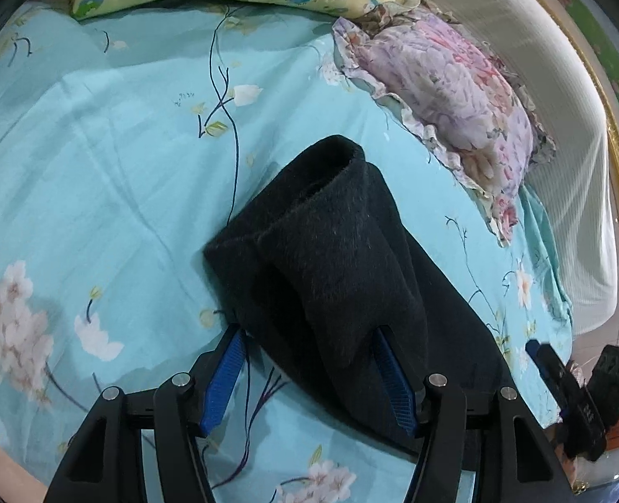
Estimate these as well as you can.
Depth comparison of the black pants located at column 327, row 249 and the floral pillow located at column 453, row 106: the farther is the floral pillow.
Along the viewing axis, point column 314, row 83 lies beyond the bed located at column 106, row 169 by 11.5 cm.
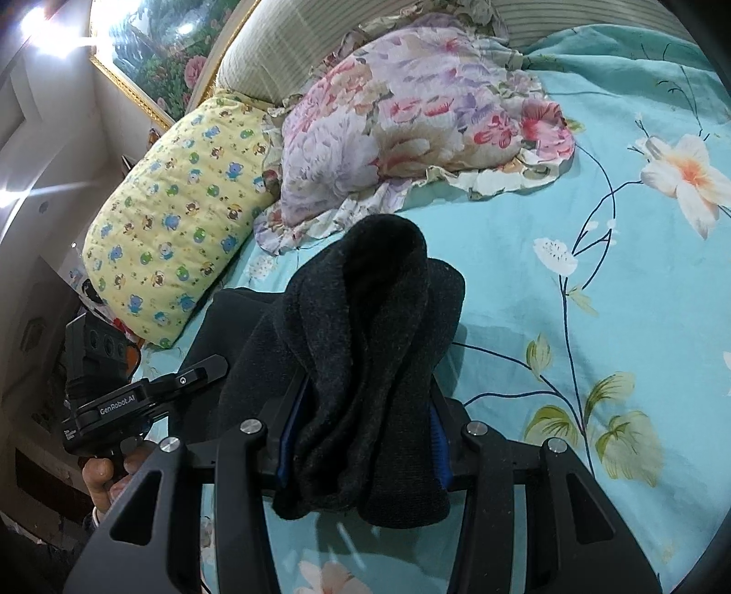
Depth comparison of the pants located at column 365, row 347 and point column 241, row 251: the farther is point column 241, row 251.
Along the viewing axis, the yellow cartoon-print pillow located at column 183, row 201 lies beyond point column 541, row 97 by 24.1 cm.
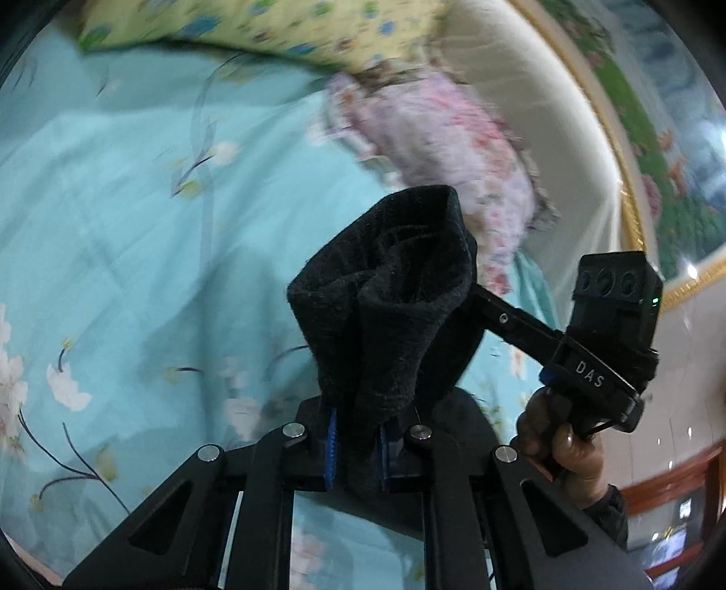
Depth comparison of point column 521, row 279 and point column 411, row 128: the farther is point column 521, row 279.
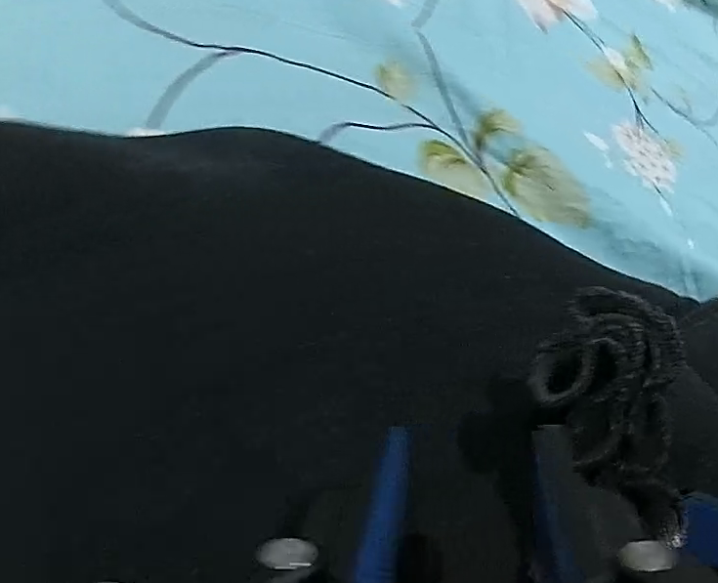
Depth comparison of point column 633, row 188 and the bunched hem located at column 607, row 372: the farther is point column 633, row 188.
